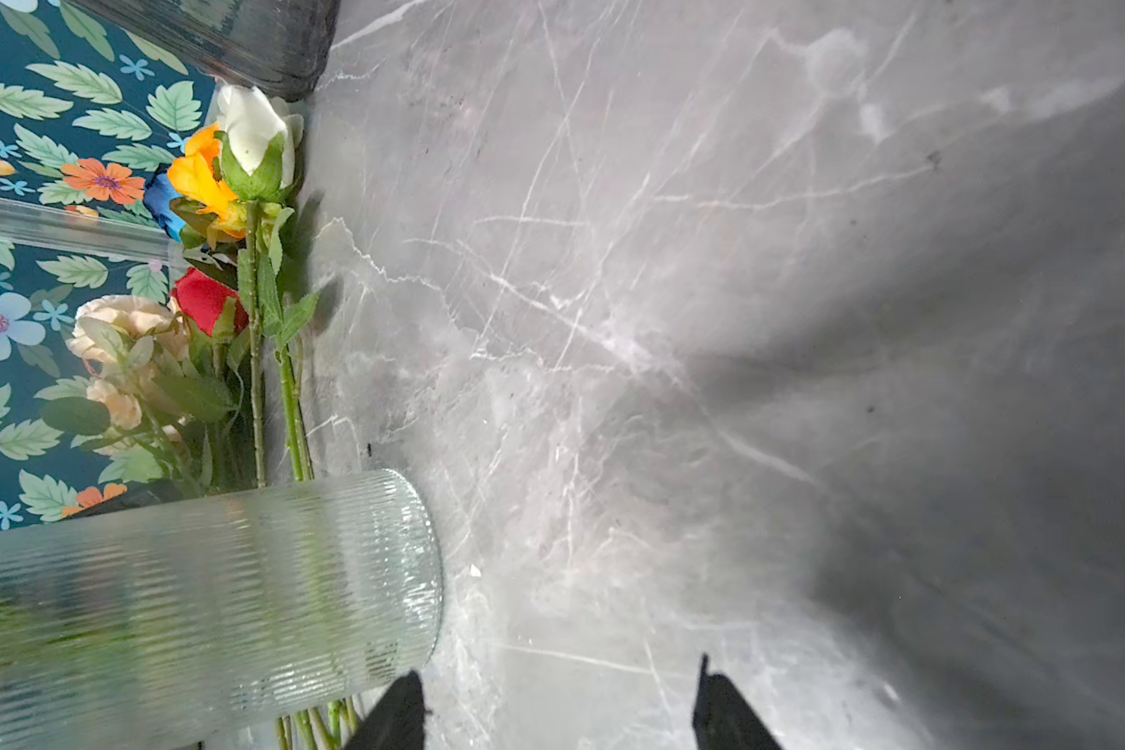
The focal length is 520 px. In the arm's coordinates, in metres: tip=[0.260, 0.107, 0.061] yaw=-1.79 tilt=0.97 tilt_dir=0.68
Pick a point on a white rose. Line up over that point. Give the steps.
White rose: pixel (253, 117)
Going straight down, the gripper lands at: (704, 634)
Offset right in the picture ≈ -0.266 m
Offset up in the picture ≈ 0.224 m
Picture right, in the arm's axes = (cos(yaw), sin(yaw)) = (cos(-1.79), sin(-1.79)) = (-0.217, -0.976)
Picture up, in the arm's axes = (-sin(yaw), cos(yaw)) = (0.976, -0.217)
Move = offset right × picture right + offset up × picture up = -0.266 × (-0.217, -0.976) + 0.224 × (0.976, -0.217) = (0.276, 0.211) m
Target = tip + move = (0.260, 0.107) + (0.276, 0.211) = (0.536, 0.318) m
Distance to move = √(0.276² + 0.211²) = 0.347 m
Lined up before moving (within 0.02 m)? 0.347 ≥ 0.02, so no
